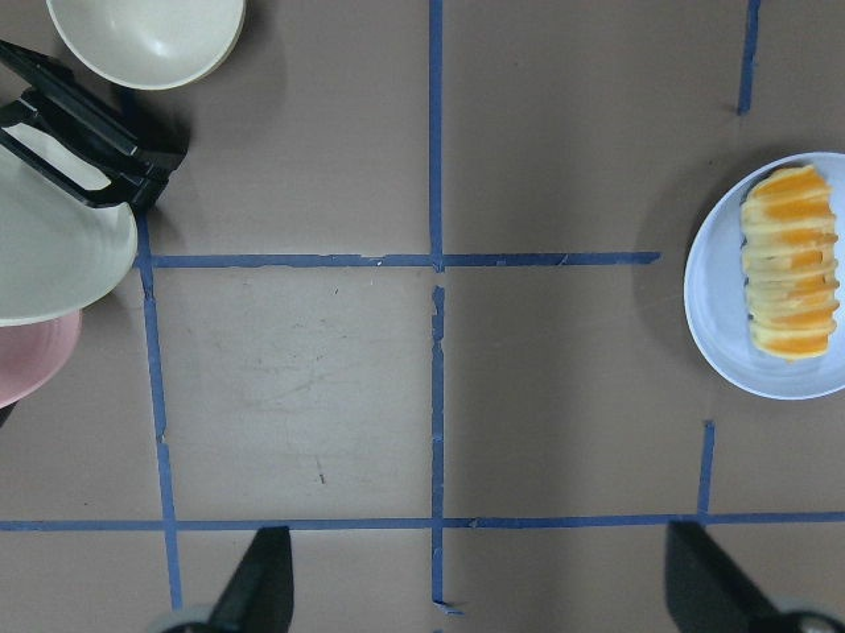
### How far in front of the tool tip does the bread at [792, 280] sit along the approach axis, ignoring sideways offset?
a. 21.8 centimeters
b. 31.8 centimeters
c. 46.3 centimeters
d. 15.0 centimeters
b. 31.8 centimeters

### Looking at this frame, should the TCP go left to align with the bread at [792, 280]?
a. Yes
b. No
b. No

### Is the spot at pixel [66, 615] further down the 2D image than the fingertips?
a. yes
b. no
a. yes

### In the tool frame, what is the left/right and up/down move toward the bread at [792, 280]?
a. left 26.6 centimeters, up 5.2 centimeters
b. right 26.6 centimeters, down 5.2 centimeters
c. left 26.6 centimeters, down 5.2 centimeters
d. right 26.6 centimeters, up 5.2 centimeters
d. right 26.6 centimeters, up 5.2 centimeters

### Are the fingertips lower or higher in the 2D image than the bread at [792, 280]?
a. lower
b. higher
a. lower

